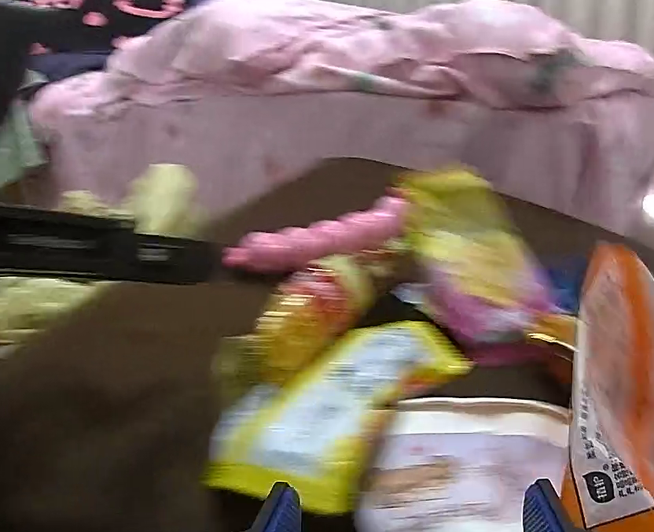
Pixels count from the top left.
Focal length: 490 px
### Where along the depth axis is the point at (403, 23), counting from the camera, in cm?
60.7 centimeters

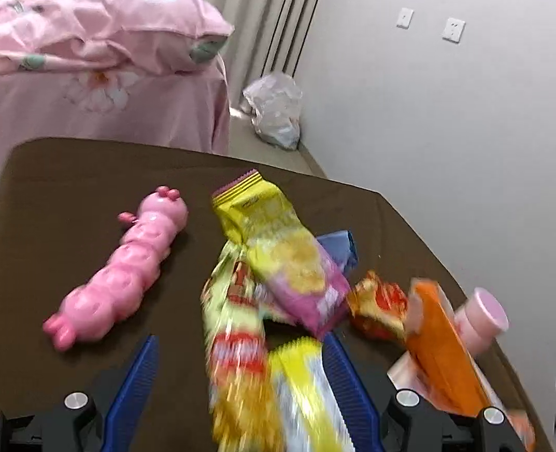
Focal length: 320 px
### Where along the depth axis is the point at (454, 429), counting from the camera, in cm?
6.2 centimeters

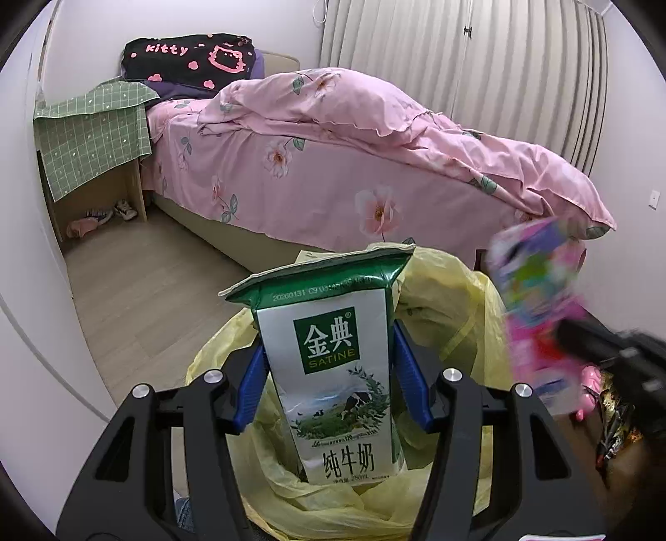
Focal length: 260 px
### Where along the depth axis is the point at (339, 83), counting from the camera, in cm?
44.4 centimeters

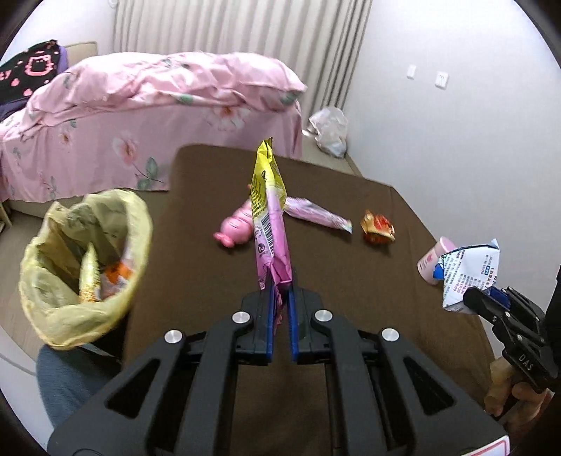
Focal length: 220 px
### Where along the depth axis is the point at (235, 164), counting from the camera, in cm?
38.5 centimeters

